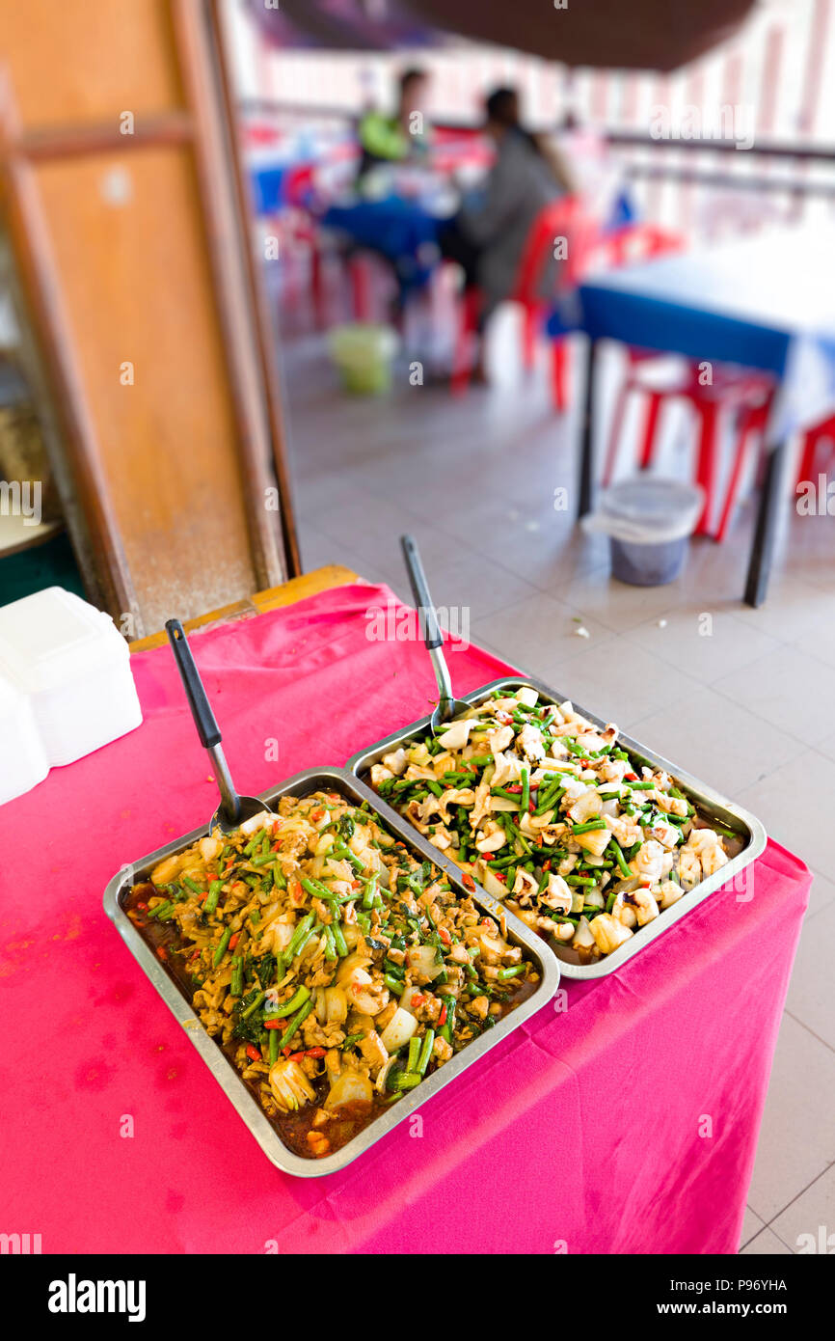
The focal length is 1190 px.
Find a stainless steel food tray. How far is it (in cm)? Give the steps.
Pixel: (222, 1058)
Opposite edges: (105, 910), (523, 1022)
Apparent size = √((523 − 105)² + (1022 − 910)²) = 433 px
Real size ≈ 34.8 cm
Depth = focal length × real size ÷ apparent size = 1190 × 34.8 ÷ 433 = 95.6 cm
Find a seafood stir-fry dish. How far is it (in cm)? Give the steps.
Pixel: (327, 960)
Opposite edges: (154, 868), (471, 1041)
Apparent size = √((471 − 154)² + (1041 − 868)²) = 361 px
Real size ≈ 29.7 cm
Depth = focal length × real size ÷ apparent size = 1190 × 29.7 ÷ 361 = 97.9 cm
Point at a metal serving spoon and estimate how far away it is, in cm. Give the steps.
Pixel: (210, 738)
Opposite edges: (171, 619), (240, 824)
Apparent size = √((240 − 171)² + (824 − 619)²) = 216 px
Real size ≈ 18.8 cm
Depth = focal length × real size ÷ apparent size = 1190 × 18.8 ÷ 216 = 103.6 cm
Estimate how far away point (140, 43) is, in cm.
115.5
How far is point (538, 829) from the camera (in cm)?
105.6
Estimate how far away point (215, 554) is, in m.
1.43
